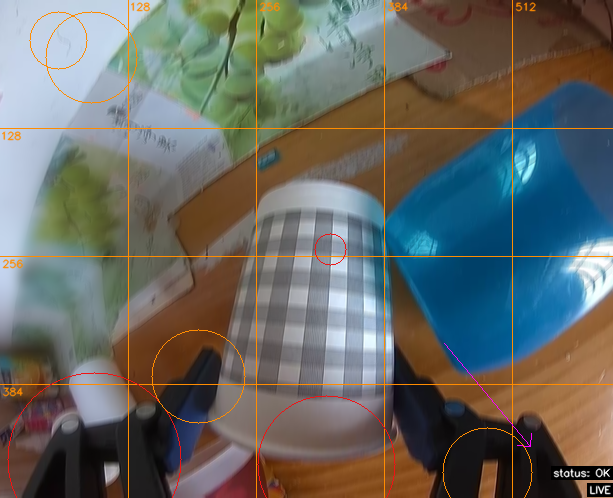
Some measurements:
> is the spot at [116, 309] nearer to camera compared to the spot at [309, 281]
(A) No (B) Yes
A
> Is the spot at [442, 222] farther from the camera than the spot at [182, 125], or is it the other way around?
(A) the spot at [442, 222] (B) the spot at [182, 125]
B
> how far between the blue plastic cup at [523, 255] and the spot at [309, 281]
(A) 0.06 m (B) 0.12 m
A
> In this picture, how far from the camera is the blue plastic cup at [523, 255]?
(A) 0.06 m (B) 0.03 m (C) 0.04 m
A
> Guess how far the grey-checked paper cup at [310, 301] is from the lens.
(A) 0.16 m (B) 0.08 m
B
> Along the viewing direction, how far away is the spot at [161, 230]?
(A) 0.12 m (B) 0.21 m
B
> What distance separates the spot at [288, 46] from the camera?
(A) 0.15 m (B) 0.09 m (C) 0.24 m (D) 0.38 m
A
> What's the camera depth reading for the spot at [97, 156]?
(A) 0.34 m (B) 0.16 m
B
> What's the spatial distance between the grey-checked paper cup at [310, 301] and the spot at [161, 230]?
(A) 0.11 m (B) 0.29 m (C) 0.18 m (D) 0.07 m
C
